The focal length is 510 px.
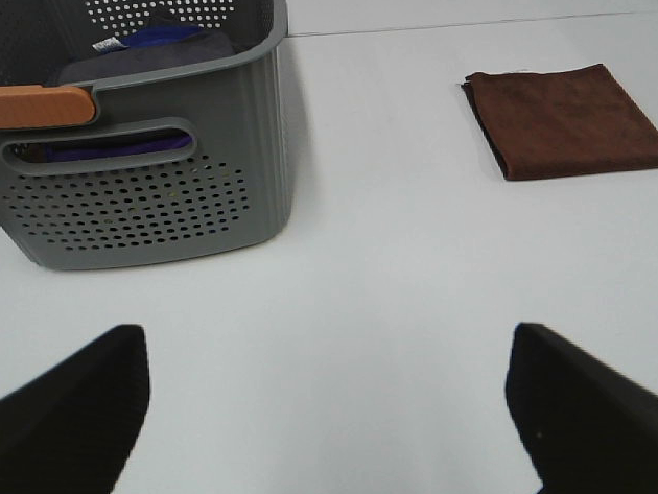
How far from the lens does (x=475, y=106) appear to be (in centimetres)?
54.0

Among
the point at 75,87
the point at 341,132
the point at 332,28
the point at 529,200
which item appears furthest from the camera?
the point at 332,28

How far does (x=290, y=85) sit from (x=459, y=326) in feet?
1.106

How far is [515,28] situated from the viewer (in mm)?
636

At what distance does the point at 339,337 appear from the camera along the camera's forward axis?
0.388 m

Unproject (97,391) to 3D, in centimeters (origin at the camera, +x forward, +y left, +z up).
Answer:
(9.7, 4.3, -2.7)

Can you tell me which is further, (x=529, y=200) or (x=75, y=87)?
(x=529, y=200)

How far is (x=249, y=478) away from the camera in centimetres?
33.3

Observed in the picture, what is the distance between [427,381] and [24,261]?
0.344 meters

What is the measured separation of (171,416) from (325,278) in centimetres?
15.0

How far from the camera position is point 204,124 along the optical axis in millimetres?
315

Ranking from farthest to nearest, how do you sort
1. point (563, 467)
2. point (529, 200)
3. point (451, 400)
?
point (529, 200) → point (451, 400) → point (563, 467)

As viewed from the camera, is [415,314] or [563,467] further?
[415,314]

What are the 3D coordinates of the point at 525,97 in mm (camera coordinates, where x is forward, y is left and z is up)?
(534, -205, 156)

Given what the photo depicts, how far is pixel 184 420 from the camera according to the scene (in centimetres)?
35.5

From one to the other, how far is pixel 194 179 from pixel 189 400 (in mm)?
153

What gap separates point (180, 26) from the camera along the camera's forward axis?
563 millimetres

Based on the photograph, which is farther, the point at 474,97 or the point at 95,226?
the point at 474,97

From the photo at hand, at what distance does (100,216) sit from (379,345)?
0.730ft

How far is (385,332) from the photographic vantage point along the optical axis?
0.390m

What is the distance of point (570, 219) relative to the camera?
451mm

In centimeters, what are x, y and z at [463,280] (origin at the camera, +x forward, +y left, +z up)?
(41.5, -10.8, -2.7)

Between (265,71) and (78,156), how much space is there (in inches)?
5.27
